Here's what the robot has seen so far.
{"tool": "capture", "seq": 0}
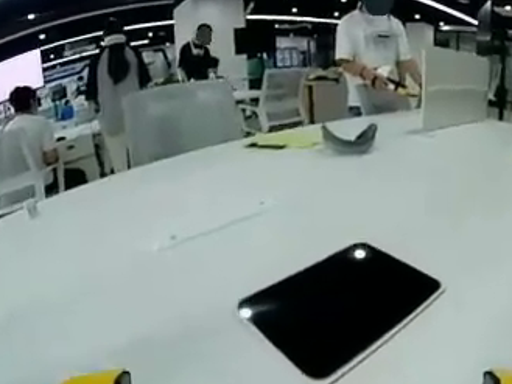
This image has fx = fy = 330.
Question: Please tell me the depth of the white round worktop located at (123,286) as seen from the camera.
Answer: About 460 millimeters.

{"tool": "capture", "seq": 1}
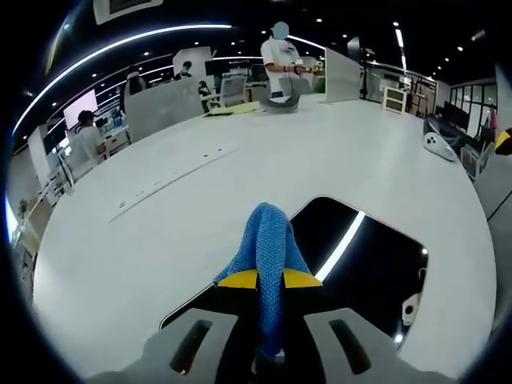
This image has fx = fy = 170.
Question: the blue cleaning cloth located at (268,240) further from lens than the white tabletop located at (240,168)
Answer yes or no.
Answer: No.

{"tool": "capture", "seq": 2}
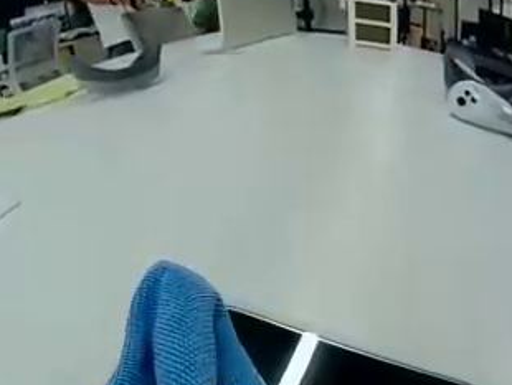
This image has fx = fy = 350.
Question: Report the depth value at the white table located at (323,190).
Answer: About 269 millimeters.

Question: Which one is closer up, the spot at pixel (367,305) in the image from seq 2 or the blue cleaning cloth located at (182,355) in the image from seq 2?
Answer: The blue cleaning cloth located at (182,355) in the image from seq 2.

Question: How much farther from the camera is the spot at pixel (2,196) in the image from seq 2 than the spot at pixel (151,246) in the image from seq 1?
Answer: 115 millimeters.

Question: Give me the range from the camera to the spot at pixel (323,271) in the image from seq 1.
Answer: About 125 millimeters.

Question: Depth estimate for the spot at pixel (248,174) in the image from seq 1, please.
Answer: About 260 millimeters.

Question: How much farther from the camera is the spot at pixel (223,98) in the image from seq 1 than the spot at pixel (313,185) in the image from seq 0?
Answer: 1363 millimeters.

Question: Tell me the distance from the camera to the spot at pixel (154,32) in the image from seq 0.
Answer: About 6306 millimeters.

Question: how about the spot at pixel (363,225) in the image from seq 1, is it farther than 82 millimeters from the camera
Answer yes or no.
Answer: Yes.

